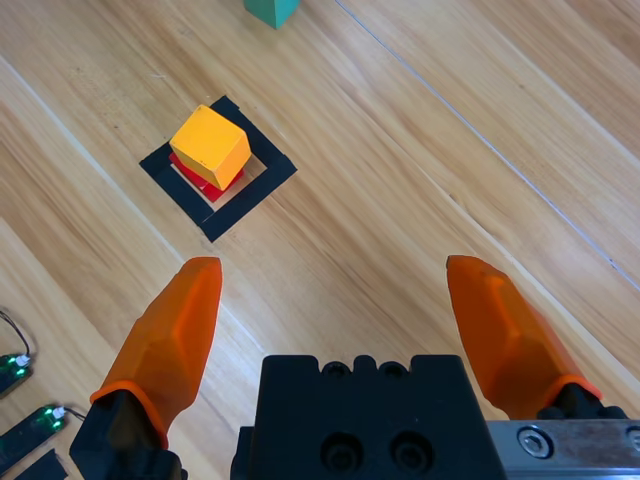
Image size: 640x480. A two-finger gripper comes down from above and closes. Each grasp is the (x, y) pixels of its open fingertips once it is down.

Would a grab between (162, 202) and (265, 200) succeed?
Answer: No

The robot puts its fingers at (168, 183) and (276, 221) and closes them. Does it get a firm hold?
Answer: No

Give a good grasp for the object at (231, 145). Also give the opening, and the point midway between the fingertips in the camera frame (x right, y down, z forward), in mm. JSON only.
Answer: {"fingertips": [[165, 156], [265, 155]], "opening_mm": 78, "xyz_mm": [-82, -73, 309]}

